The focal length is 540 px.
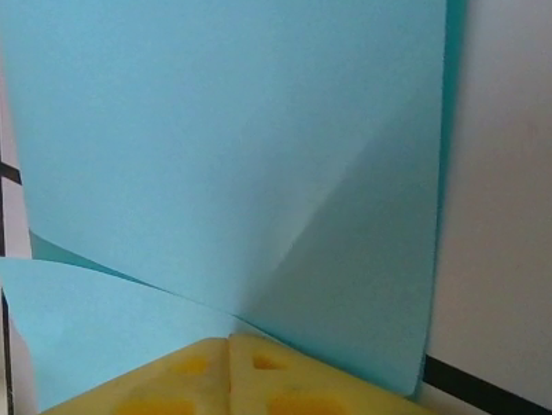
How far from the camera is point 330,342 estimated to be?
8.5 cm

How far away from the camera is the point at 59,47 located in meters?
0.112

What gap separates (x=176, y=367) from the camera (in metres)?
0.080

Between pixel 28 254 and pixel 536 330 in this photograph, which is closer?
pixel 536 330

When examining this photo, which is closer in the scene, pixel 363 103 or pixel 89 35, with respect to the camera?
pixel 363 103

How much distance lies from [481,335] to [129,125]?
0.229ft

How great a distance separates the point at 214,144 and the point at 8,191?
80 millimetres

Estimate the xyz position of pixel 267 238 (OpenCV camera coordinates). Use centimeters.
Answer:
(-0.2, 0.5, 8.8)

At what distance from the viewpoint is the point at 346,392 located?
0.074 m

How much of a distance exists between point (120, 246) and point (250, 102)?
0.048 m

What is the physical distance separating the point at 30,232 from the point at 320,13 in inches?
3.94

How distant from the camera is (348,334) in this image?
0.270 ft

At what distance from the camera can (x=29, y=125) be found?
12.6 cm

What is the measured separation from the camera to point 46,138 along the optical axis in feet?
0.402

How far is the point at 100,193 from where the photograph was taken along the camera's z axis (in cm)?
11.3

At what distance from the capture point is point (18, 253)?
5.67 inches

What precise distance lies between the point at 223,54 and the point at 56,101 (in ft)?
0.169

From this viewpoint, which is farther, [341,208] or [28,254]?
[28,254]

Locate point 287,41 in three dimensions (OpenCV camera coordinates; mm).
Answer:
(2, -24, 77)

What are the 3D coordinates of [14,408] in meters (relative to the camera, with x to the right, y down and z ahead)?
(-0.082, 0.063, 0.166)

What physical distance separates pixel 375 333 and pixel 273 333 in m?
0.019

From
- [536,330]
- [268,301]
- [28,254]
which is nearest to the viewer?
[536,330]

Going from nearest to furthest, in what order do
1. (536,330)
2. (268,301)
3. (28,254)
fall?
(536,330) → (268,301) → (28,254)
